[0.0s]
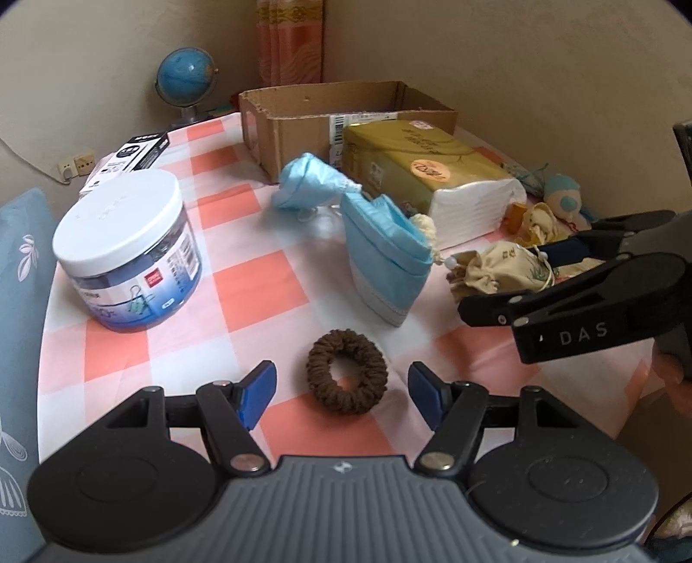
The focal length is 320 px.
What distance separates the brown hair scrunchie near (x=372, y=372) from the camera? 159 millimetres or so.
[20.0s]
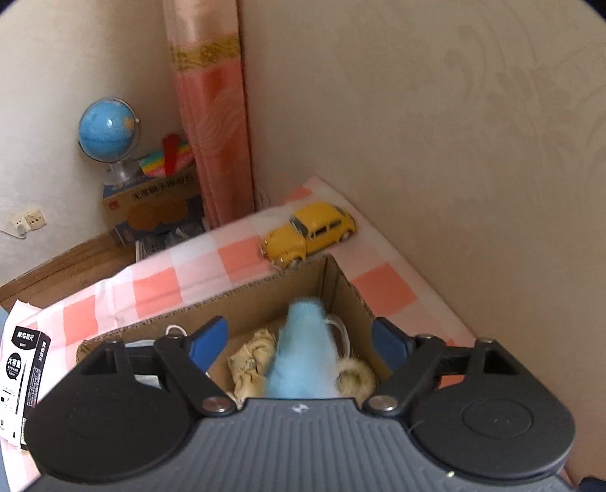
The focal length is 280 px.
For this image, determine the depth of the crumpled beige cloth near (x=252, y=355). About 215 millimetres from the camera.
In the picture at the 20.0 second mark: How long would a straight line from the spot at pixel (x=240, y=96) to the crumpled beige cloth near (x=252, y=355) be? Somewhere around 599 millimetres.
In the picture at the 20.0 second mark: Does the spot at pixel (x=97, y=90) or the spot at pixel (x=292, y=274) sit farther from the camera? the spot at pixel (x=97, y=90)
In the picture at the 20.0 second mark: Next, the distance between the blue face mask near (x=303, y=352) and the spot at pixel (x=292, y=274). Around 65 millimetres, point to point.
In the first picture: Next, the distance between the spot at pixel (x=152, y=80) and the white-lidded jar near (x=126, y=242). Somewhere around 1174 millimetres.
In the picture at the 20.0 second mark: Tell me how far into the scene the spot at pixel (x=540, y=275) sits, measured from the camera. Approximately 165 millimetres.
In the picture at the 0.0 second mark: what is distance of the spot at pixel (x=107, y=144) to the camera That's 906 millimetres.
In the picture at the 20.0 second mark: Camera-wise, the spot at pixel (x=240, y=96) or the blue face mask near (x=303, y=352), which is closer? That's the blue face mask near (x=303, y=352).
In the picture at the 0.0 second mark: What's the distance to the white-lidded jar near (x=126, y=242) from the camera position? That's 144 millimetres.
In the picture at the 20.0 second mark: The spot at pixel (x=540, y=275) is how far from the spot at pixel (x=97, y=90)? It's about 1147 millimetres.
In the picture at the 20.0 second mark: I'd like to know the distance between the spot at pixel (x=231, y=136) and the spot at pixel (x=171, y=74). Looks like 446 millimetres.
